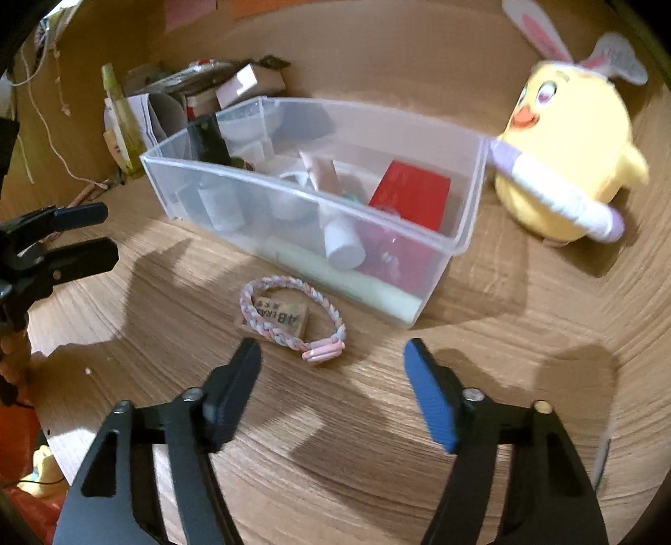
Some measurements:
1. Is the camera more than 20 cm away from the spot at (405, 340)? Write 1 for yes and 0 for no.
0
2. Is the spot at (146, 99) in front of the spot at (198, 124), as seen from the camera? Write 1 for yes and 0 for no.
0
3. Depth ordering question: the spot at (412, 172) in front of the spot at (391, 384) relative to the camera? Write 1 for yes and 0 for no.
0
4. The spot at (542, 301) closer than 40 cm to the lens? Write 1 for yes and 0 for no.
1
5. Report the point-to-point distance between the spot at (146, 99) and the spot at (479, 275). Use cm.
41.3 cm
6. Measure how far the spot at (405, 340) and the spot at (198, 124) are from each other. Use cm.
18.8 cm
